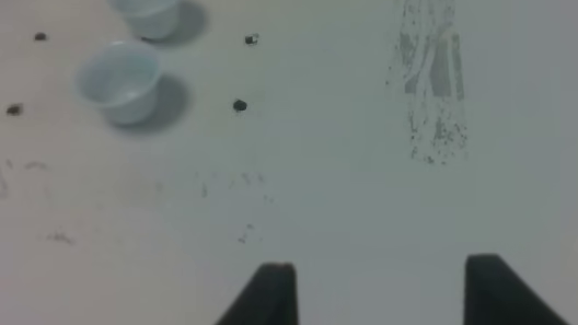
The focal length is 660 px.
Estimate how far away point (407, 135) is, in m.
0.46
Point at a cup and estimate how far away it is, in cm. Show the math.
Position in the image: (117, 80)
Edges: (97, 52), (154, 109)
Span in the image = sqrt((154 - 97)^2 + (109 - 52)^2) = 81 px
Actual span ≈ 5.4 cm
Distance from the camera = focal length * actual span / span in the image = 660 * 5.4 / 81 = 44.0 cm
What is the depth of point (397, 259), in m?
0.40
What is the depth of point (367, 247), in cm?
40.6
